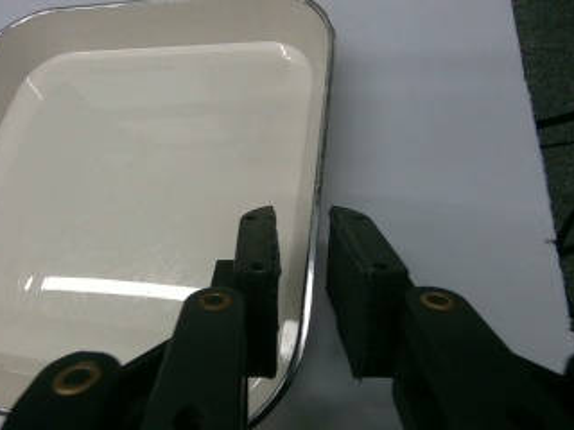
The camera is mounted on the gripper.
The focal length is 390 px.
The nearer to the camera, of the surface at <6, 335> and the surface at <409, 43>, is the surface at <6, 335>.
The nearer to the camera, of the surface at <250, 20> and the surface at <474, 246>, is the surface at <474, 246>.
The nearer to the camera, of the surface at <521, 221> and the surface at <259, 24>, is the surface at <521, 221>.
A string stretched from the surface at <494, 310> to the surface at <6, 335> would measure 148 mm.
Measured in 3D, the distance from the surface at <259, 24> to the surface at <250, 20> is 4 mm.
